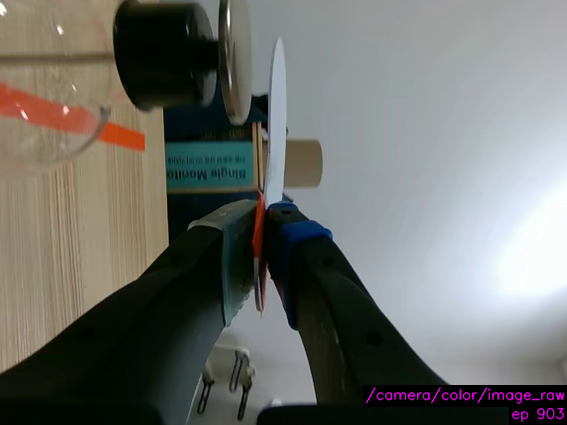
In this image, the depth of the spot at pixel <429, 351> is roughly 2.21 m.
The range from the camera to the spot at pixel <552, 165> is 1.16 m.
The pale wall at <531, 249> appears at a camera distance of 1.47 m.
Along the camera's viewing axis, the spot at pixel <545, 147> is 1.12 m out.
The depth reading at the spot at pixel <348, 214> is 1.39 m.
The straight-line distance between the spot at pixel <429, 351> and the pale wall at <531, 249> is 1.00 m.
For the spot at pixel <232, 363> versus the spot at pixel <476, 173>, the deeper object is the spot at pixel <232, 363>.
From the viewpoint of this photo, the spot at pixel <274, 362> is 2.40 m away.
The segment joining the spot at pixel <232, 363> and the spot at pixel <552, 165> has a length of 1.80 m.
